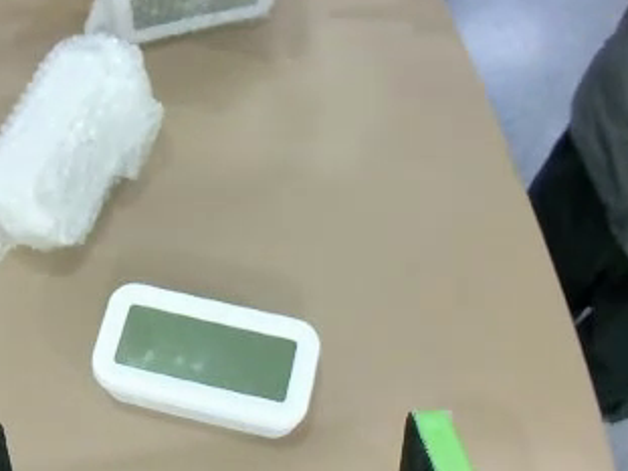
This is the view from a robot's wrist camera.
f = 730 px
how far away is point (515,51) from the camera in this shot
It's roughly 188.0 cm from the lens.
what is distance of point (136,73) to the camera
49.4 cm or so.
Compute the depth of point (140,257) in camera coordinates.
About 51.5 cm.
